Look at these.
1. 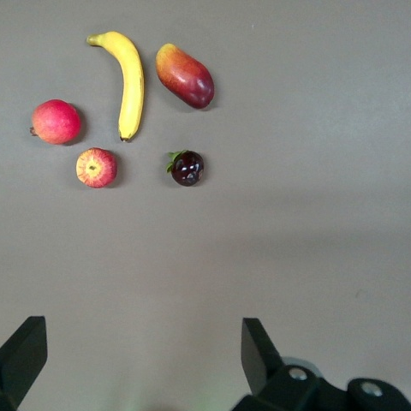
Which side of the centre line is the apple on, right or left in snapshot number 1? left
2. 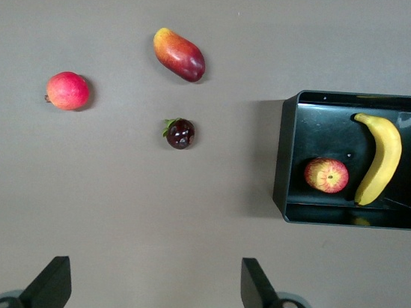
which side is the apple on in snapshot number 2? right
